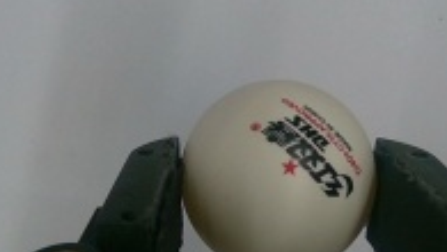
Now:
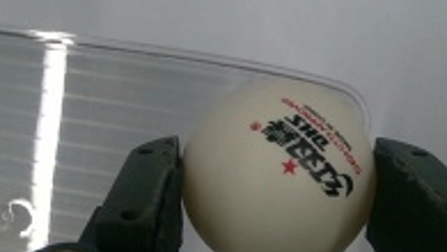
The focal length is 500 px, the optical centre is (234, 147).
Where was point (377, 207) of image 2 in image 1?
on the gripper
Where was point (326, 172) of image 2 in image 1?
on the gripper
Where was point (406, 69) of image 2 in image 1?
out of view
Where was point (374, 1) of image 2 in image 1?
out of view
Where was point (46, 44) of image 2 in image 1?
out of view
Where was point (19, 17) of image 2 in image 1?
out of view
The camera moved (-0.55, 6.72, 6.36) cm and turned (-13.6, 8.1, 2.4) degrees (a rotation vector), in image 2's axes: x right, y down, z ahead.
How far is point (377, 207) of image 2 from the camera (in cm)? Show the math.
In image 1: it moves with the camera, so can't triangulate
Depth by eye ~ 9.0 cm
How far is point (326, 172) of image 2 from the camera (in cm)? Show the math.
In image 1: it moves with the camera, so can't triangulate
Depth by eye ~ 8.2 cm
